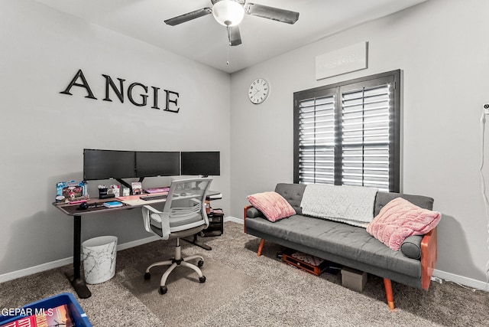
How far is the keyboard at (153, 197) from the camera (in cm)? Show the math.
Opposite edges: (140, 199), (167, 196)
Real size: about 32.0 cm
Size in pixels = sqrt((167 - 140)^2 + (199 - 196)^2) = 27 px
Focal length: about 240 px
Depth = focal length * real size / size in pixels = 240 * 32.0 / 27 = 284.4 cm
